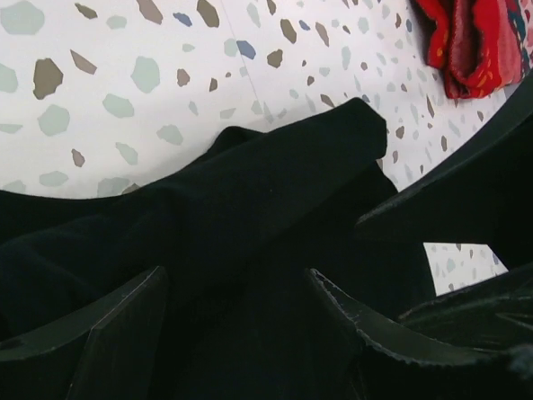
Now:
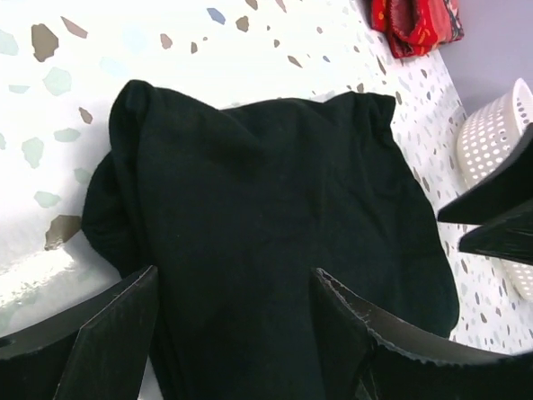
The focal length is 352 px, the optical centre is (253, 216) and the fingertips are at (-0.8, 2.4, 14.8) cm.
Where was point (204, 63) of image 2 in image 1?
[221, 100]
